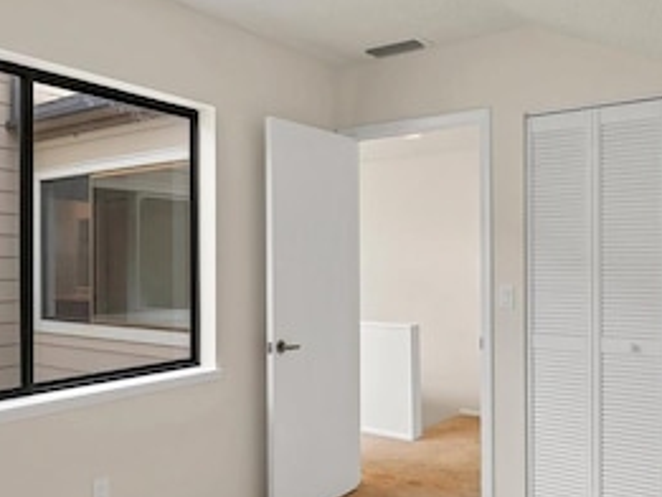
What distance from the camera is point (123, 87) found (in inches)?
115

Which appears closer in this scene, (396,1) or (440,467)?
(396,1)

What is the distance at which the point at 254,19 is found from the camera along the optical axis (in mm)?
3359

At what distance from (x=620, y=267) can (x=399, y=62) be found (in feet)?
5.25

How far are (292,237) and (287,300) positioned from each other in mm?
328

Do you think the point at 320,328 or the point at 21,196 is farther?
the point at 320,328

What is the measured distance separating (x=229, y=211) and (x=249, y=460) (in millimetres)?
1251

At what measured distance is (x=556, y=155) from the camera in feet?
11.6

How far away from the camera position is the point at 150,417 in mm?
2962

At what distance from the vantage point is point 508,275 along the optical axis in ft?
11.9

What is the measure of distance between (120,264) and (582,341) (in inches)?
88.6

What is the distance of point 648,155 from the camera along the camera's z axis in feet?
10.9

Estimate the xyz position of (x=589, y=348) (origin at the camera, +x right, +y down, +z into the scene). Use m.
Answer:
(1.20, 0.48, 3.44)

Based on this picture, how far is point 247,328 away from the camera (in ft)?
11.6

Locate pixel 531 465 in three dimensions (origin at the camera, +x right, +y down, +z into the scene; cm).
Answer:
(98, 108, 358)

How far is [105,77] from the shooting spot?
2.80 m

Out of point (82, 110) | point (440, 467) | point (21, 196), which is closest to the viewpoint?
point (21, 196)

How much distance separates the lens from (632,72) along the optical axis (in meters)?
3.34

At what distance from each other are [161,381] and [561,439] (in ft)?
6.37

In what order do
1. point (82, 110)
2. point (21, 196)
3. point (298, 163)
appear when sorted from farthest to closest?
point (298, 163), point (82, 110), point (21, 196)

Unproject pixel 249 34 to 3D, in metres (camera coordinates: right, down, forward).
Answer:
(-0.42, -1.07, 3.56)

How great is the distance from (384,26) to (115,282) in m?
1.80

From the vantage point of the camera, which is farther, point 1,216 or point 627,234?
point 627,234
